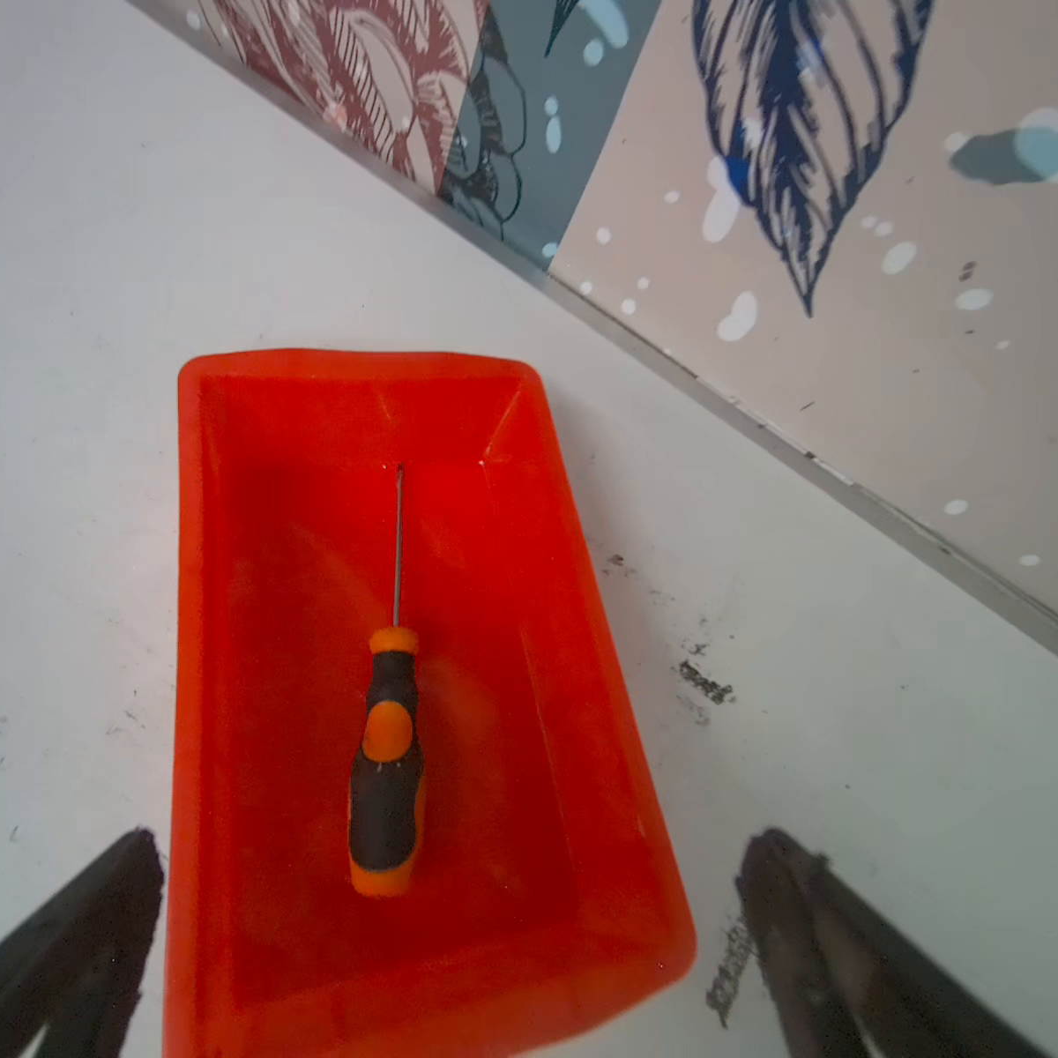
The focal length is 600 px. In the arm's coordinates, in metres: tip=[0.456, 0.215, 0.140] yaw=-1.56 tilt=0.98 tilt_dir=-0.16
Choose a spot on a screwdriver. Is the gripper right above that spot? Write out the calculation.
Screwdriver: at (388, 761)
Going straight down, the gripper lands at: (370, 860)
Offset right in the picture ≈ 0.004 m
Offset up in the picture ≈ 0.026 m
Picture right, in the arm's axes = (cos(yaw), sin(yaw)) = (cos(-1.56), sin(-1.56)) = (0.011, -1.000)
Picture up, in the arm's axes = (-sin(yaw), cos(yaw)) = (1.000, 0.011)
Move = offset right × picture right + offset up × picture up = 0.004 × (0.011, -1.000) + 0.026 × (1.000, 0.011) = (0.026, -0.004) m
New position = tip + move = (0.456, 0.215) + (0.026, -0.004) = (0.482, 0.211) m
Distance to move = √(0.026² + (-0.004)²) = 0.026 m
Lined up (within 0.02 m)? 0.026 ≥ 0.02, so no
